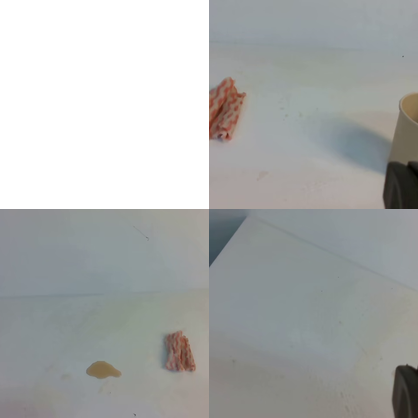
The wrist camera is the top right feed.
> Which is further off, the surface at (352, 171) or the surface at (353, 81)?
the surface at (353, 81)
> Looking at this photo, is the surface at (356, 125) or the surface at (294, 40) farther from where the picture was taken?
the surface at (294, 40)
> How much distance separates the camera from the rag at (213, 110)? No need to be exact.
~0.36 metres
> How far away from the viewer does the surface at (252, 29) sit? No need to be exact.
~0.55 metres
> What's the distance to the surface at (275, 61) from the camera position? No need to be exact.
~0.52 metres
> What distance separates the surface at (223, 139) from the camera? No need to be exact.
~0.34 metres
